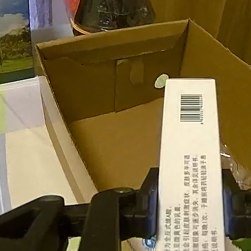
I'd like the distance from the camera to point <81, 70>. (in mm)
407 mm
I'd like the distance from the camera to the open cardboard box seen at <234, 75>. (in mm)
375 mm
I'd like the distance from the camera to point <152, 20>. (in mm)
484 mm
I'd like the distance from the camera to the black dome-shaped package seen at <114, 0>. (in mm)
441 mm
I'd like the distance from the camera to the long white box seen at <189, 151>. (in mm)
137 mm
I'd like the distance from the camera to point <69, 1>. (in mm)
502 mm
